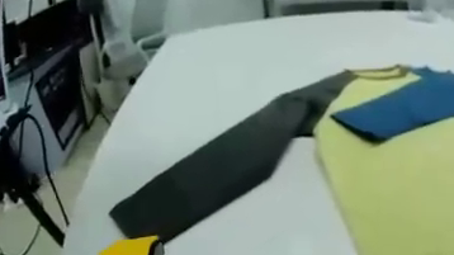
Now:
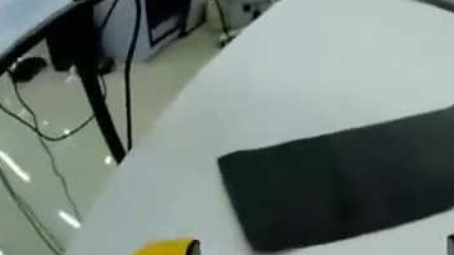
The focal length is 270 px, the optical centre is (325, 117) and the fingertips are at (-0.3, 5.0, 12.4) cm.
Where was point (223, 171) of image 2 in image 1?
[115, 219]
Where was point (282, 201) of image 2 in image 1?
[154, 218]
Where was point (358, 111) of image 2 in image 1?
[206, 134]
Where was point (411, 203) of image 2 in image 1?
[236, 187]
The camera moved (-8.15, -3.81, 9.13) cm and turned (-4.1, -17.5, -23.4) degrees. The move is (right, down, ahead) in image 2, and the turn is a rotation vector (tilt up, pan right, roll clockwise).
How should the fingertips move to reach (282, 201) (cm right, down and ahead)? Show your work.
Match in image 1: (154, 218)
Lens distortion: noticeable, but triangulation still works here
With the camera's turn undone = (154, 218) rotated by (4.1, 17.5, 23.4) degrees = (236, 136)
Shift in y = 136 - 201 = -65 px
Pixels from centre = 136 - 117 = 19 px
Depth = (focal length · move down - pixels from centre · move ahead) / shift = (270 · (-3.81) - 19 · 9.13) / (-65) = (-1028.7 - 173.47) / (-65) = -1202.17 / (-65) = 18.5 cm
Right of the camera ≈ -3.1 cm
Down from the camera ≈ 6.0 cm
Offset = (right, down, depth) - fingertips = (-3.1, 6.0, 18.5) - (-0.3, 5.0, 12.4) = (-2.8, 1.0, 6.1) cm
Between the fingers? no
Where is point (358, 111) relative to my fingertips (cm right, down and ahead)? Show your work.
Match in image 1: (206, 134)
Lens distortion: too large to triangulate
Estimated depth ≈ 28.4 cm
Right of the camera = (x - centre x) · depth / focal length = (358 - 325) · 28.4 / 270 = 3.5 cm
Down from the camera = (y - centre y) · depth / focal length = (111 - 117) · 28.4 / 270 = -0.6 cm
Offset = (right, down, depth) - fingertips = (3.5, -0.6, 28.4) - (-0.3, 5.0, 12.4) = (3.8, -5.6, 16.0) cm
Between the fingers? no
